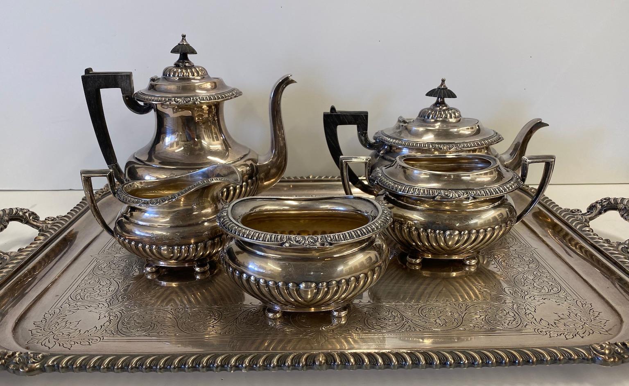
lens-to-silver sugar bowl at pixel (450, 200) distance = 74cm
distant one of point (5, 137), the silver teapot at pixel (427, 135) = point (5, 137)
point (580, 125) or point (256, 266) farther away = point (580, 125)
